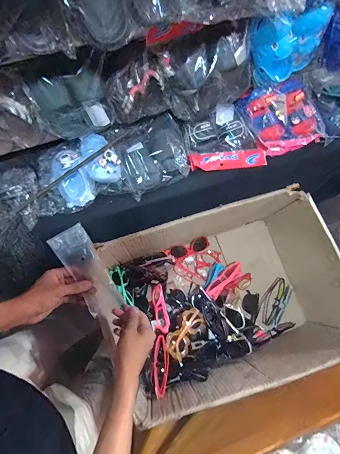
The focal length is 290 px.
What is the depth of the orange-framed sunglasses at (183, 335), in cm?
69.9
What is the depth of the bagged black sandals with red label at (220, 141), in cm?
72.0
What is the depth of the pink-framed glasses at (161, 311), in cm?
73.0
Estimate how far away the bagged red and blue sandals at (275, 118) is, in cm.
73.3
